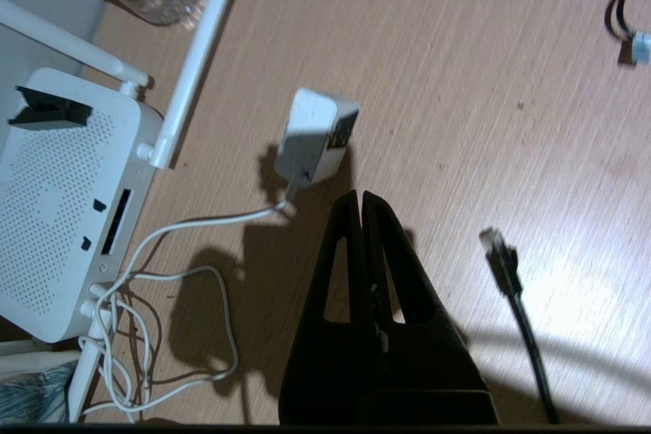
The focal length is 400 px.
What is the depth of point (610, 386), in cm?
24.0
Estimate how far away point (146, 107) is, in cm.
32.7
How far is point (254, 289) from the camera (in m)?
0.314
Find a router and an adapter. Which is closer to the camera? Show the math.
Router: at (58, 202), depth: about 33.2 cm
Adapter: at (318, 140), depth: about 24.0 cm
Comparison: 24.0 < 33.2
Closer: adapter
